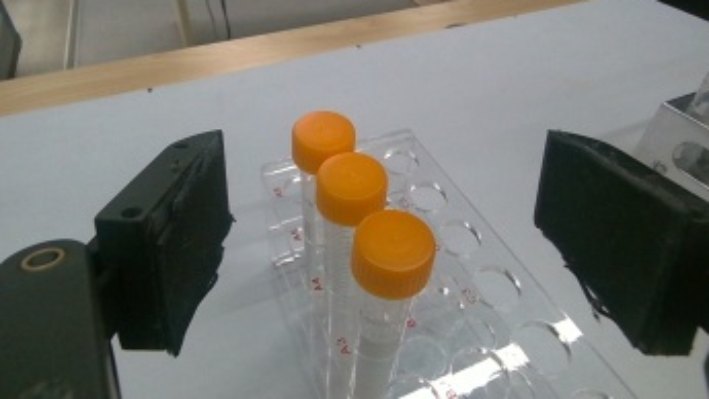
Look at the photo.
distance from camera to the orange cap seen at (393,245) (centimetres): 11.0
the orange cap seen at (393,245) physical width (centimetres): 2.0
